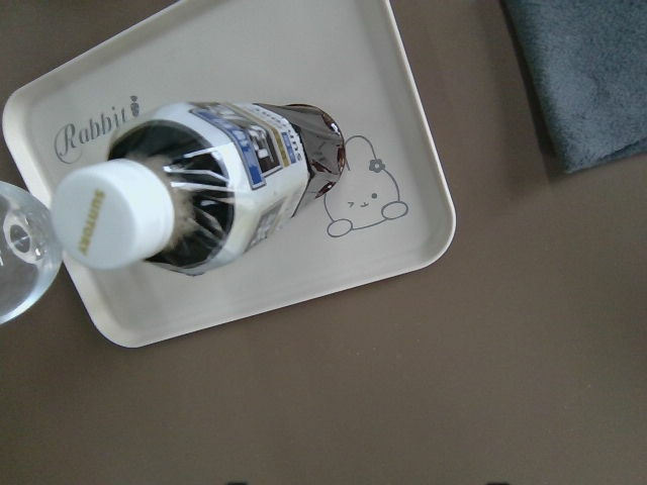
Of the point at 118,237 and the point at 471,243, the one farther from the camera is the point at 471,243.
Of the point at 155,428 and the point at 579,100, the one farther from the camera is the point at 155,428.
Of the point at 214,438 and the point at 371,328, the one farther from the camera is the point at 214,438.
The point at 17,133 sits 36.8 cm from the camera.
Taking depth into account, the point at 214,438 and the point at 17,133 are 30.3 cm apart.
The distance of the point at 155,428 from the point at 118,237 is about 36.7 cm.
